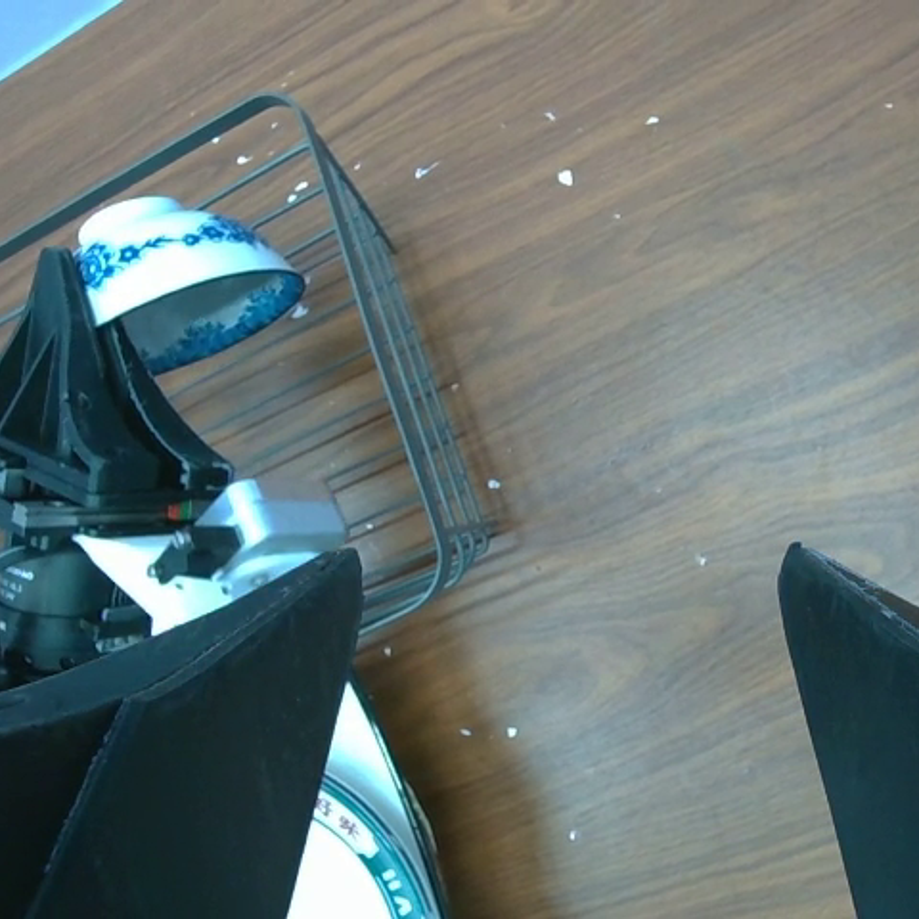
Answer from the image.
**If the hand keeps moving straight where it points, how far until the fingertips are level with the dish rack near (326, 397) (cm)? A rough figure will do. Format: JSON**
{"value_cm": 25}

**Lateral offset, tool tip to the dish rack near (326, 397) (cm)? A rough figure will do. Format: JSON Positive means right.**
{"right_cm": -15}

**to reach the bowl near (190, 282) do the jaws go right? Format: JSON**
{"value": false}

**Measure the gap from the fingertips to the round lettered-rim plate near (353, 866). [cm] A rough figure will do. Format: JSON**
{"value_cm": 29}

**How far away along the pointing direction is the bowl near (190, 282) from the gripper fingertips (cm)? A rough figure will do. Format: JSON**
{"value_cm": 18}

